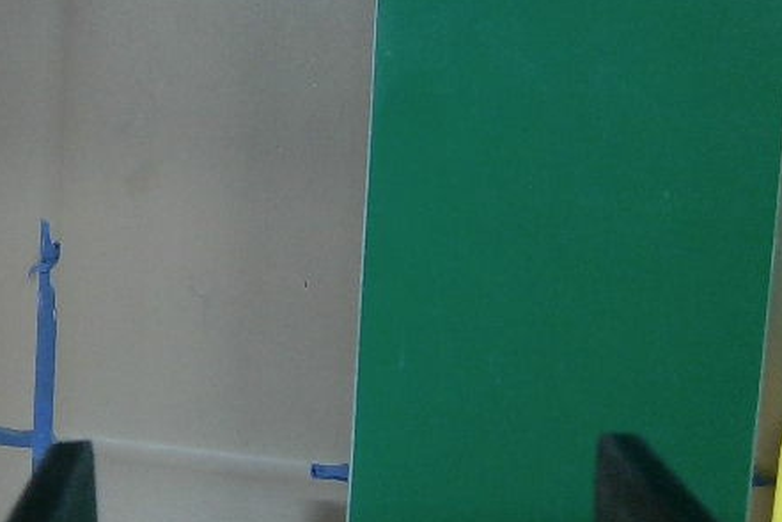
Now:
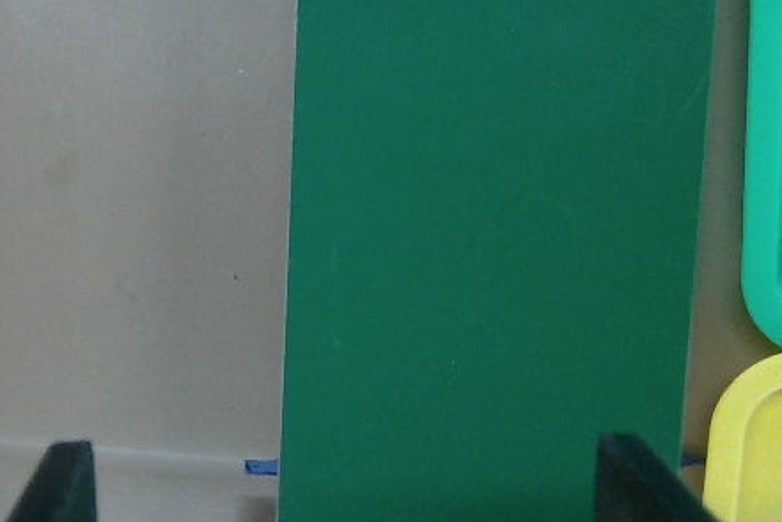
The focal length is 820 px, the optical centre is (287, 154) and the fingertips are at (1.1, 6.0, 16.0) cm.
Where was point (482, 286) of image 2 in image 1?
[552, 300]
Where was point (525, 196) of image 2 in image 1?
[598, 212]
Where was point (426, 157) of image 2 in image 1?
[500, 169]
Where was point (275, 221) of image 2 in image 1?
[346, 229]
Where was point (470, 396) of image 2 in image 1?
[539, 408]
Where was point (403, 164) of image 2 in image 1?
[477, 175]
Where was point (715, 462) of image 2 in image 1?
out of view
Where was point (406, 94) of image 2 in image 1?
[482, 106]
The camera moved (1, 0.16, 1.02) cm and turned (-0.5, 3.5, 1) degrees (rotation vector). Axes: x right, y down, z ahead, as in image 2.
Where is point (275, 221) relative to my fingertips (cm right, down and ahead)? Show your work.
Match in image 1: (346, 229)
Lens distortion: small
With the camera's turn undone = (346, 229) rotated by (0.5, -3.5, -1) degrees = (297, 221)
Disparity in x = 297 - 275 = 22 px
Pixels from centre = 297 - 287 = 10 px
Depth = (focal length * move right - pixels from centre * move ahead) / disparity = (820 * 1 - 10 * 1.02) / 22 = (820 - 10.2) / 22 = 809.8 / 22 = 36.8 cm
Right of the camera = (x - centre x) * depth / focal length = (275 - 287) * 36.8 / 820 = -0.5 cm
Down from the camera = (y - centre y) * depth / focal length = (221 - 154) * 36.8 / 820 = 3.0 cm
From the fingertips = (right, down, depth) - fingertips = (-0.5, 3.0, 36.8) - (1.1, 6.0, 16.0) = (-1.6, -3.0, 20.8) cm
Would the fingertips close on that exact spot? no
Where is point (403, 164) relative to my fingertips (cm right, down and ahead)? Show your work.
Match in image 1: (477, 175)
Lens distortion: small
With the camera's turn undone = (477, 175) rotated by (0.5, -3.5, -1) degrees = (425, 165)
Disparity in x = 425 - 403 = 22 px
Pixels from centre = 425 - 287 = 138 px
Depth = (focal length * move right - pixels from centre * move ahead) / disparity = (820 * 1 - 138 * 1.02) / 22 = (820 - 140.76) / 22 = 679.24 / 22 = 30.9 cm
Right of the camera = (x - centre x) * depth / focal length = (403 - 287) * 30.9 / 820 = 4.4 cm
Down from the camera = (y - centre y) * depth / focal length = (164 - 154) * 30.9 / 820 = 0.4 cm
From the fingertips = (right, down, depth) - fingertips = (4.4, 0.4, 30.9) - (1.1, 6.0, 16.0) = (3.3, -5.6, 14.9) cm
Would the fingertips close on that exact spot? no
